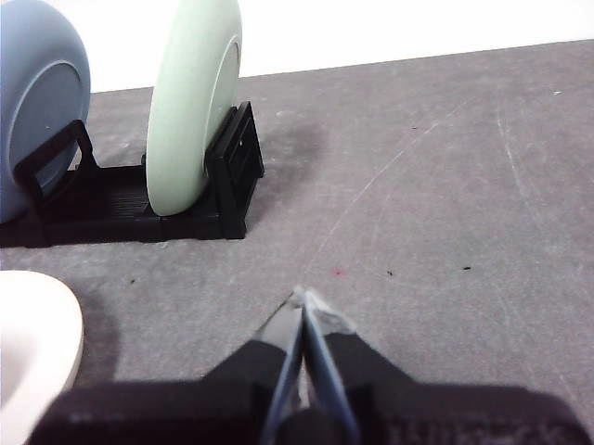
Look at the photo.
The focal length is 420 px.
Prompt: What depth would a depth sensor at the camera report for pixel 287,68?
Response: Roughly 74.4 cm.

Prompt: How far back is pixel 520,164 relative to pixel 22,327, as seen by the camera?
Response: My estimate is 11.5 cm.

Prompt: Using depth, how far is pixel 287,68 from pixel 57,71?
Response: I'd say 45.3 cm.

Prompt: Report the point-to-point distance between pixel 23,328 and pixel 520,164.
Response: About 42.9 cm.

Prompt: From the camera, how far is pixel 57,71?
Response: Close to 35.5 cm.

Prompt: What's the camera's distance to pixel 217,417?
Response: Around 5.2 cm.

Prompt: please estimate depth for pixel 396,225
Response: Its depth is about 34.5 cm.

